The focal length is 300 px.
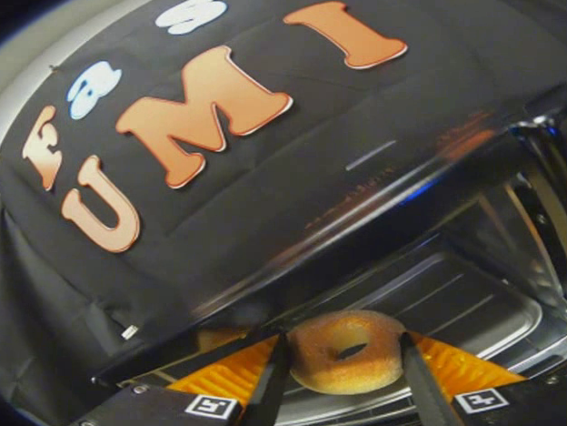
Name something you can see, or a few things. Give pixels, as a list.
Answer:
- doughnut (347, 349)

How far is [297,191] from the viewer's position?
52.5 centimetres

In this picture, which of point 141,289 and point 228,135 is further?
point 141,289

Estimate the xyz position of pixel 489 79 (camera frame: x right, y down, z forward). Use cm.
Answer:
(36.0, -35.8, 39.8)

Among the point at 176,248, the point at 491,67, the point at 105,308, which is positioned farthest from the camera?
the point at 105,308

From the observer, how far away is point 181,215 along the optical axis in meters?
0.589

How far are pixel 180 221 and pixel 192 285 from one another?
201 mm

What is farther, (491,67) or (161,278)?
(161,278)

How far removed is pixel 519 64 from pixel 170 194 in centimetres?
80.3

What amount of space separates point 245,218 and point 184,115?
0.961 feet

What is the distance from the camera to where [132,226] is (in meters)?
0.630

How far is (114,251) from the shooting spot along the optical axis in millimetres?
673

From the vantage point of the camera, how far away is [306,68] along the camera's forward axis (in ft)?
1.501

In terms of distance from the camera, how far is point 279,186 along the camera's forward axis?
528 mm

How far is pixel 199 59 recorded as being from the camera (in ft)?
1.578

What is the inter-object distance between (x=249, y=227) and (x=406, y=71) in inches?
18.84

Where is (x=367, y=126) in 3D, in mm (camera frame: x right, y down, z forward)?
(132, -197, 469)

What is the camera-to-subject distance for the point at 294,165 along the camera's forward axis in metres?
0.511
